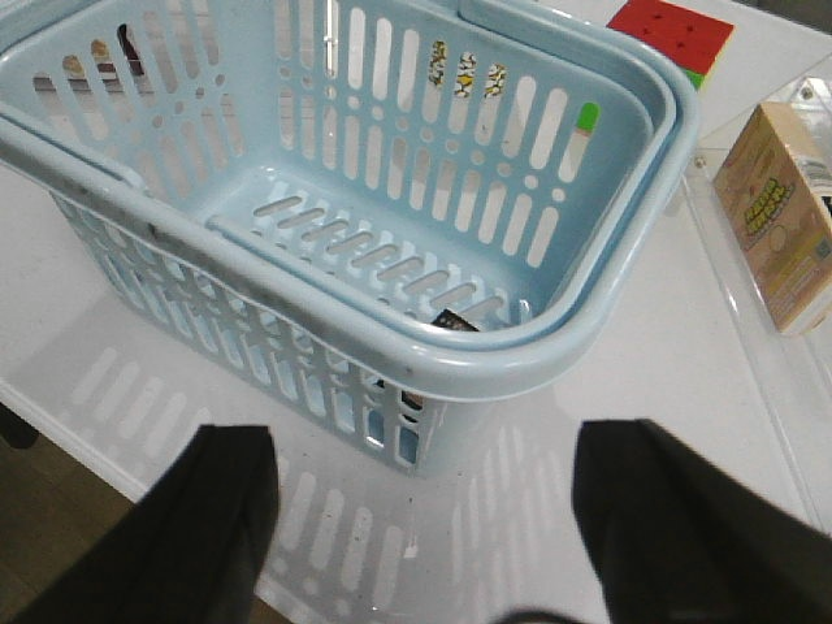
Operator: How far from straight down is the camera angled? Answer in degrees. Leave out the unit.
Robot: 35
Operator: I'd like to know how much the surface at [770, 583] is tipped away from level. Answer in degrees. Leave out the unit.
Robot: 78
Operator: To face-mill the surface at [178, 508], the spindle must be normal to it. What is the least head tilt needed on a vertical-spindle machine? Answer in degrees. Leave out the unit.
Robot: 36
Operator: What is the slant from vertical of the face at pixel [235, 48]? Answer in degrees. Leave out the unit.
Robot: 2
